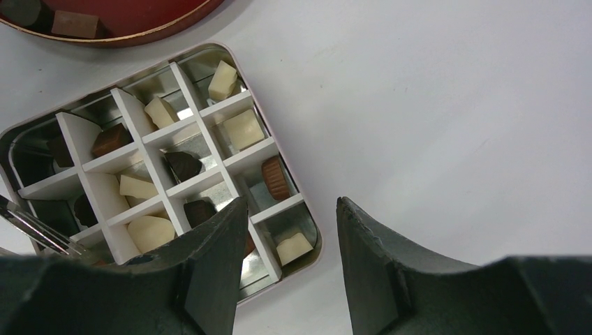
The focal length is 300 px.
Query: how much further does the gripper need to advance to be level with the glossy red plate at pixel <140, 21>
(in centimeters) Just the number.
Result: 19.9
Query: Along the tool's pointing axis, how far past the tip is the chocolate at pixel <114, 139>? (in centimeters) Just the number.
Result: 8.0
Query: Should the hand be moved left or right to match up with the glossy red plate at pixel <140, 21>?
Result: left
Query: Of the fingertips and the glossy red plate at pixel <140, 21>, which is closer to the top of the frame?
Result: the glossy red plate at pixel <140, 21>
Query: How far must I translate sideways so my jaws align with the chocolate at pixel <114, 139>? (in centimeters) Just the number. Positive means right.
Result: -13.6
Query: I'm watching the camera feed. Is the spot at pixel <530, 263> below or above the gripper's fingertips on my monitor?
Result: below
